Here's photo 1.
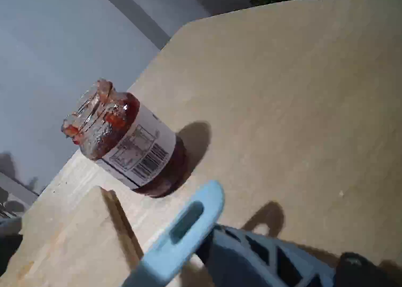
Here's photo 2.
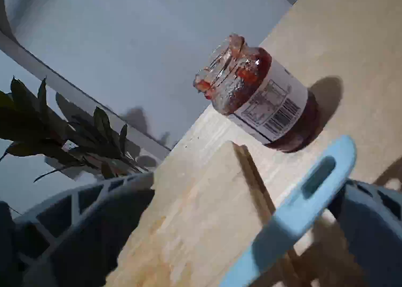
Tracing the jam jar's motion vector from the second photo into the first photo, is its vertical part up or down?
down
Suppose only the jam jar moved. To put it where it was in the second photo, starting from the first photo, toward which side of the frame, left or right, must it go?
right
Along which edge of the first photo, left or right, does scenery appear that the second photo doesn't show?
right
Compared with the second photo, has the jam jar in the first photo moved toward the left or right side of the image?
left
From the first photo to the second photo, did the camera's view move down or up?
down
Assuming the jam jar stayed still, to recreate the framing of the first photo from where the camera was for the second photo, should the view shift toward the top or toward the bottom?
toward the top
